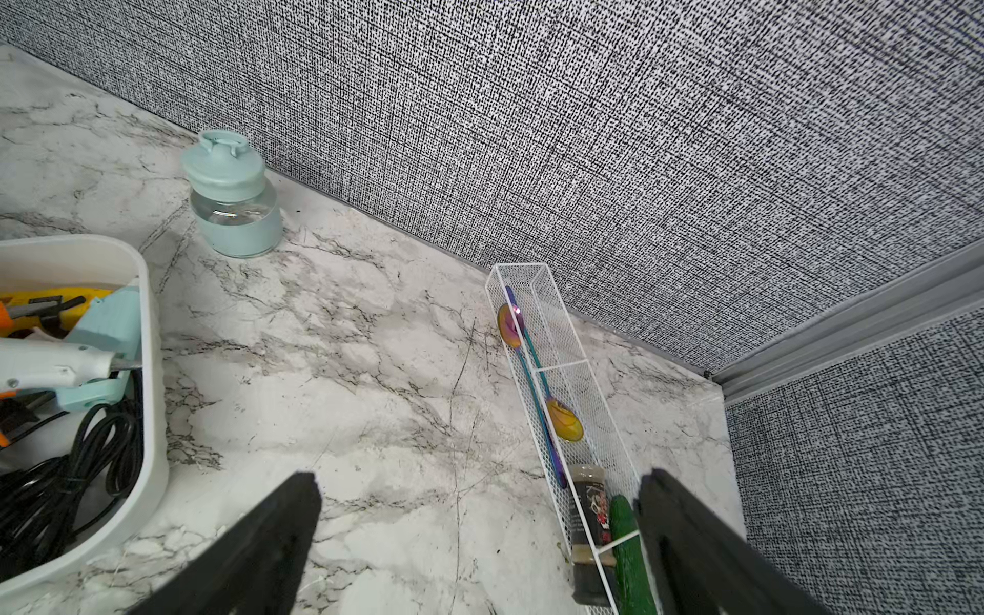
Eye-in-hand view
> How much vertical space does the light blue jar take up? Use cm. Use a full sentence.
The light blue jar rises 11.7 centimeters from the work surface.
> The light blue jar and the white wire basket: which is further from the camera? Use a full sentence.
Comparing the light blue jar with the white wire basket, the object at greater depth is the white wire basket.
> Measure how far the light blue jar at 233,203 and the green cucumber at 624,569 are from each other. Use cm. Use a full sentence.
The light blue jar at 233,203 and the green cucumber at 624,569 are 50.5 centimeters apart.
